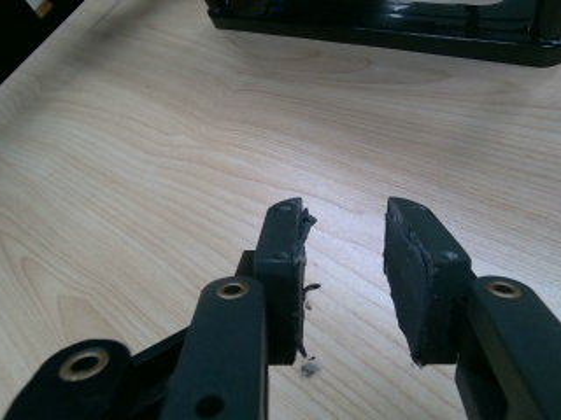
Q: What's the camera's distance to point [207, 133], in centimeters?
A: 26.6 centimeters
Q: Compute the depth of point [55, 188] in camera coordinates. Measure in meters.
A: 0.312 meters
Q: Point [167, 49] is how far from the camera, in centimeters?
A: 34.5 centimeters
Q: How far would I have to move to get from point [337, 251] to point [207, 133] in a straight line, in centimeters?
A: 13.4 centimeters
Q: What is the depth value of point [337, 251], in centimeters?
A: 18.3 centimeters
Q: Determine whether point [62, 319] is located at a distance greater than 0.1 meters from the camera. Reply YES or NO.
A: YES
